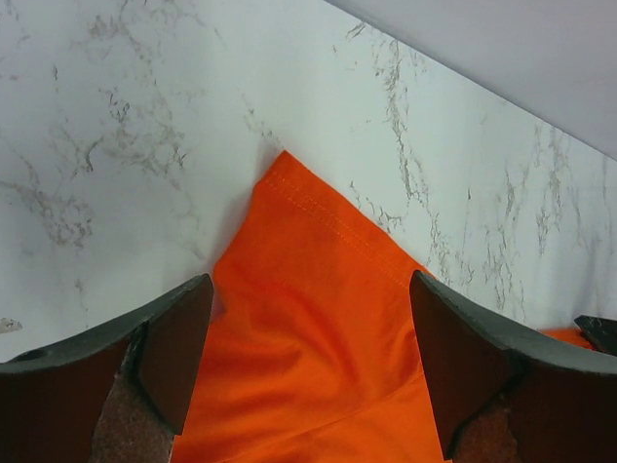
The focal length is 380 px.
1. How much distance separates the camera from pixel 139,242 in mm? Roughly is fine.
Approximately 164 millimetres
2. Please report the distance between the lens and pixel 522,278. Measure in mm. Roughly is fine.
Approximately 380 millimetres
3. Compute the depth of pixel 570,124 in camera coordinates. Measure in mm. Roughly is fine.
Approximately 393 millimetres
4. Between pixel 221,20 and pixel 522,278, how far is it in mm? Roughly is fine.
Approximately 358 millimetres
